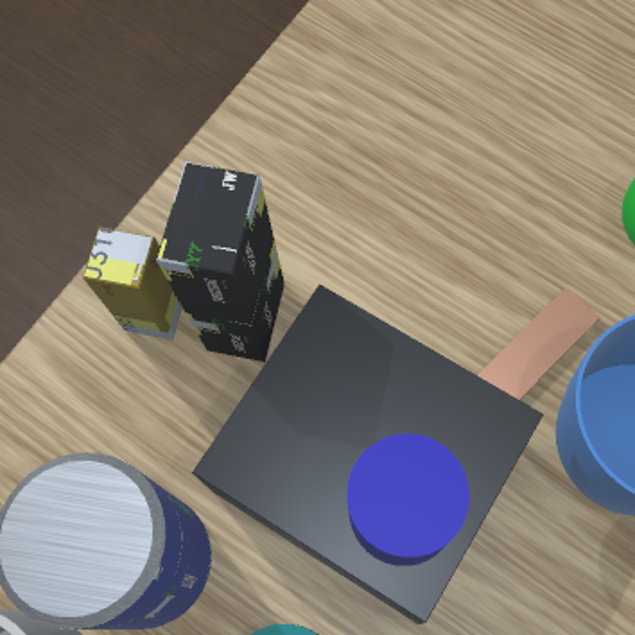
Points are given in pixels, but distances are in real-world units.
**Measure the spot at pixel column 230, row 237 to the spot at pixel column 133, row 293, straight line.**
Approximately 8.0 cm.

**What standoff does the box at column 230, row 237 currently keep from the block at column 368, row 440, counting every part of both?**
Approximately 1.6 cm.

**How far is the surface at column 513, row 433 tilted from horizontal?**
Approximately 0 deg.

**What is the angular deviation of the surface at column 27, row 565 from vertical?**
Approximately 90 deg.

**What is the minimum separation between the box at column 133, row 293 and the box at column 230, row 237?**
Approximately 1.9 cm.

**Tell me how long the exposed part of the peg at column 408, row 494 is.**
Approximately 5.2 cm.

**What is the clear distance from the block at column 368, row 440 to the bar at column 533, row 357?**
Approximately 0.4 cm.

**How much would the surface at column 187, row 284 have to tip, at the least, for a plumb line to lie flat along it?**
Approximately 0 deg.

